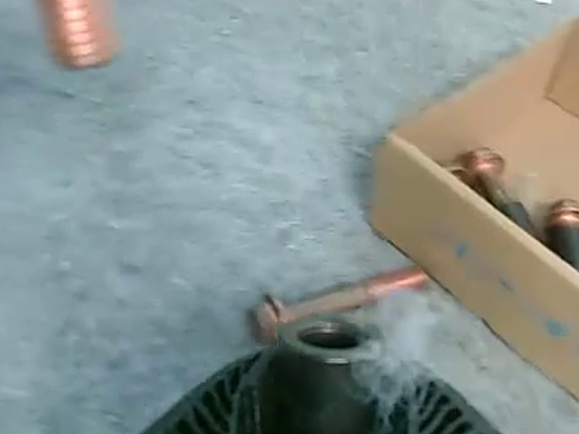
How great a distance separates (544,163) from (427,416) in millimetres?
244

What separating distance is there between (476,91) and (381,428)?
20.4cm

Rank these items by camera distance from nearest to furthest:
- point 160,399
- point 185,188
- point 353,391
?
point 353,391, point 160,399, point 185,188

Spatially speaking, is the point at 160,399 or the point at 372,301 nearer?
the point at 160,399

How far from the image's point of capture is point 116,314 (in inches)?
9.95

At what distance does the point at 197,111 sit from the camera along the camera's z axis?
32.7cm

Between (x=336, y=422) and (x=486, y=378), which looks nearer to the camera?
(x=336, y=422)

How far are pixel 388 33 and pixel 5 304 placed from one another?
24.7cm

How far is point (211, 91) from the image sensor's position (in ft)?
1.108

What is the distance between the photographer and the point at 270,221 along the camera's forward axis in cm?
28.6

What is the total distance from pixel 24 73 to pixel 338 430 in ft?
0.916

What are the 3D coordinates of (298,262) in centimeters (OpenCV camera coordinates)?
(0.4, 1.9, 27.3)

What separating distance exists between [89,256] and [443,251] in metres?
0.137

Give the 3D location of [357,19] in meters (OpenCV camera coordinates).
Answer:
(0.040, -0.114, 0.389)

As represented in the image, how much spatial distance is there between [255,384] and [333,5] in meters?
0.323

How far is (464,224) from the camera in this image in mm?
239

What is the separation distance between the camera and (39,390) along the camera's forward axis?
0.762 ft

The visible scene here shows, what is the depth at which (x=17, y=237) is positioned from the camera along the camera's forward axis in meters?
0.272

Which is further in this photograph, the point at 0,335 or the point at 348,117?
the point at 348,117

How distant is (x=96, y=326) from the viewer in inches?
9.80

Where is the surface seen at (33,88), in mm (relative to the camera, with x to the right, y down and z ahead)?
(-117, -59, 328)

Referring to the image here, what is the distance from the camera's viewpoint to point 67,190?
0.289m

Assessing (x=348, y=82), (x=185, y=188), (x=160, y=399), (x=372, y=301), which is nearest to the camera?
(x=160, y=399)
